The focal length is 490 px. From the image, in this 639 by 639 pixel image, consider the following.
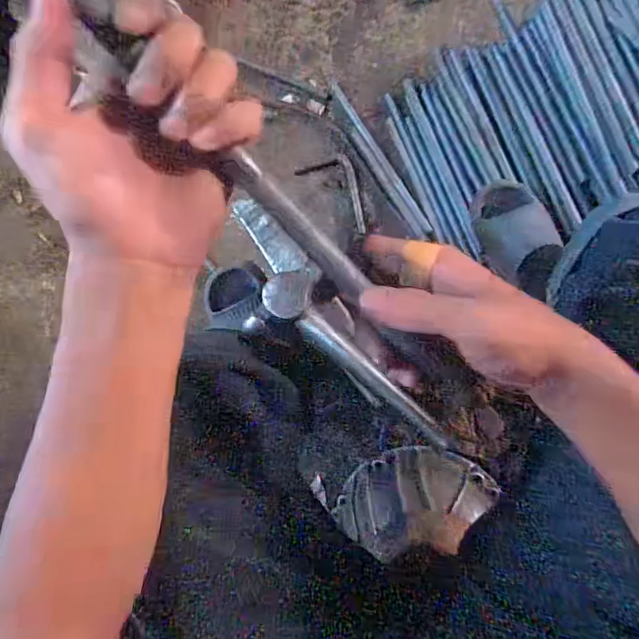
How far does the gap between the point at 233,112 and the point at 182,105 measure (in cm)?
2.4

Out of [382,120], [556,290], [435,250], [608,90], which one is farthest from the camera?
[382,120]

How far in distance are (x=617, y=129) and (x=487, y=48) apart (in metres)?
0.248

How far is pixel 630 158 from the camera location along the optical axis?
73.4cm

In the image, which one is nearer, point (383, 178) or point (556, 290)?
point (556, 290)

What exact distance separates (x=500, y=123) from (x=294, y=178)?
0.376 meters

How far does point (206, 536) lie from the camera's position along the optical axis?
420 mm

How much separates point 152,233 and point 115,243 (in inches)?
0.69

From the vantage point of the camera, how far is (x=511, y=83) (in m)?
0.805

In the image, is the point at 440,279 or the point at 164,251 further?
the point at 440,279

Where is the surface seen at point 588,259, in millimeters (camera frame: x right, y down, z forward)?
(329, -74, 595)

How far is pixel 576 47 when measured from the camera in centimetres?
77.5

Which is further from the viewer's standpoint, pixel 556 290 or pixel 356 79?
pixel 356 79

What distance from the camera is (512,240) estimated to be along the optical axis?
0.755 meters

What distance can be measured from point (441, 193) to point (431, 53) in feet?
0.816

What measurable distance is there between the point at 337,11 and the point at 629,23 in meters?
0.495

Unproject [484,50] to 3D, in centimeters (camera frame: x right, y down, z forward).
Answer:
(27.6, -45.2, 81.7)

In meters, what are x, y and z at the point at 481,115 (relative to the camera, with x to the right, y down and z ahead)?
(0.272, -0.342, 0.819)

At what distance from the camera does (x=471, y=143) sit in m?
0.825

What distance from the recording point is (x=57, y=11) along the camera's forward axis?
0.672 ft

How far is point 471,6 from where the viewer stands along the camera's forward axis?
87.6cm

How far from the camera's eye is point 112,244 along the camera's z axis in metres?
0.227

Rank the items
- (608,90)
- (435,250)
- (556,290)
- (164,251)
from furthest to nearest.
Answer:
1. (608,90)
2. (556,290)
3. (435,250)
4. (164,251)
